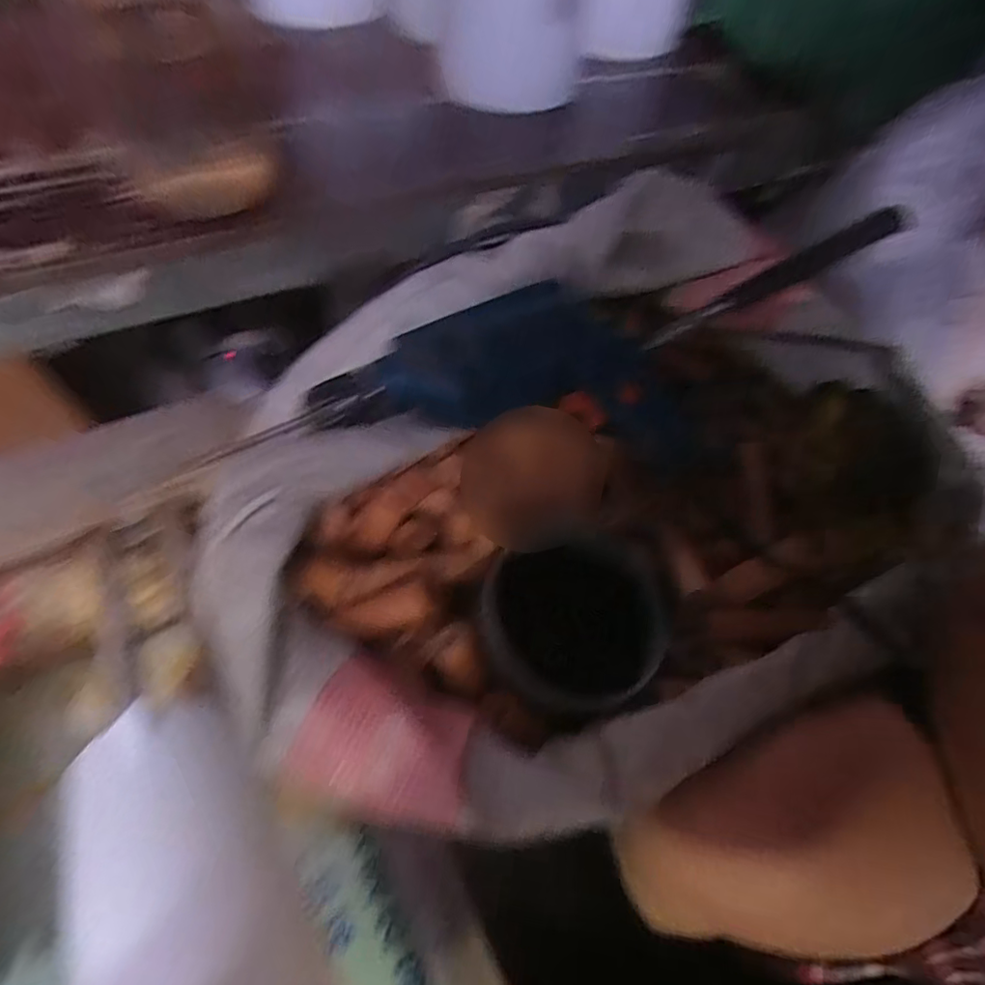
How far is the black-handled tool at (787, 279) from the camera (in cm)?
47.5
